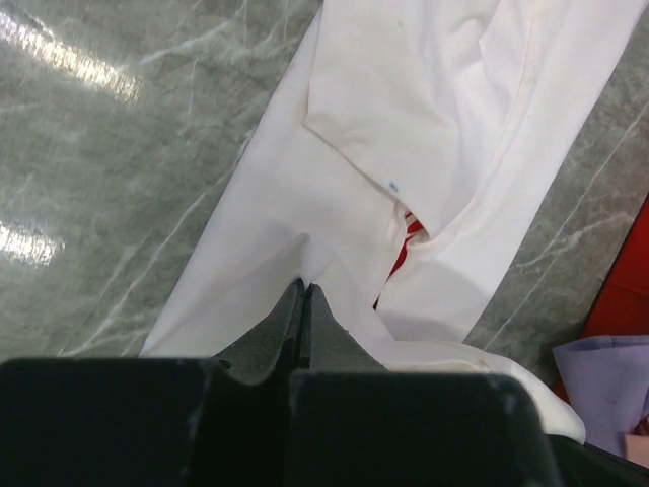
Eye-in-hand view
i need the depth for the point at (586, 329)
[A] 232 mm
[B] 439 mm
B
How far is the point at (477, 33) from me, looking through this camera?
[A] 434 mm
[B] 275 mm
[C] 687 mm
B
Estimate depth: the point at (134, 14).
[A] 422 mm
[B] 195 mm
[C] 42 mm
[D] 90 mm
B
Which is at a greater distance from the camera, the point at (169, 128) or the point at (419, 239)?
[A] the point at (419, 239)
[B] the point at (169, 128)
A
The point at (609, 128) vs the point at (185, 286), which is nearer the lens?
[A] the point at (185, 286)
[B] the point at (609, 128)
A
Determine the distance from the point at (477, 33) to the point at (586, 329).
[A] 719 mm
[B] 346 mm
B
